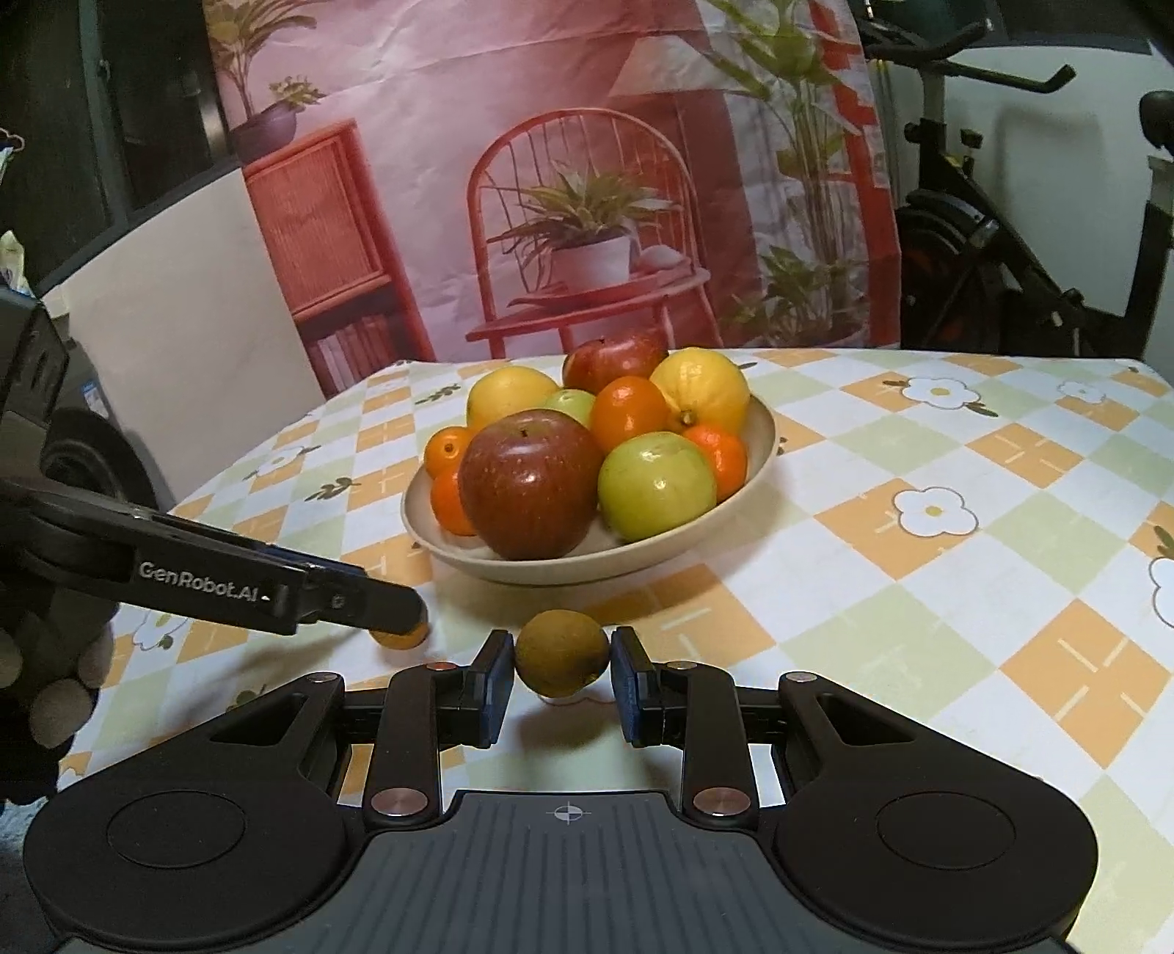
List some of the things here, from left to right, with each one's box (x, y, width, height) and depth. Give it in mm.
- beige bowl: [401, 397, 378, 189]; 195 mm
- red apple: [458, 409, 146, 151]; 210 mm
- yellow lemon: [467, 365, 92, 68]; 304 mm
- green apple: [543, 389, 52, 38]; 268 mm
- red apple: [562, 329, 106, 65]; 296 mm
- green apple: [598, 432, 119, 110]; 200 mm
- yellow lemon: [651, 347, 100, 87]; 247 mm

